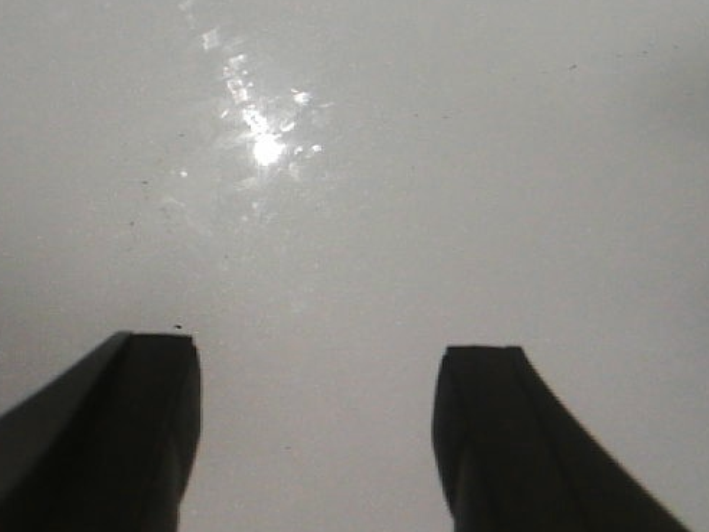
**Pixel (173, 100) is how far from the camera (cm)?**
33.2 cm

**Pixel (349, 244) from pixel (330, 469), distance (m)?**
0.095 m

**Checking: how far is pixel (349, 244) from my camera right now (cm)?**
31.4 cm

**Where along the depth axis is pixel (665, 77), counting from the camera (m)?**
0.360 m

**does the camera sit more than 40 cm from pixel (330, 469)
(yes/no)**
no

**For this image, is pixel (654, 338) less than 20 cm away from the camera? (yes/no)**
no

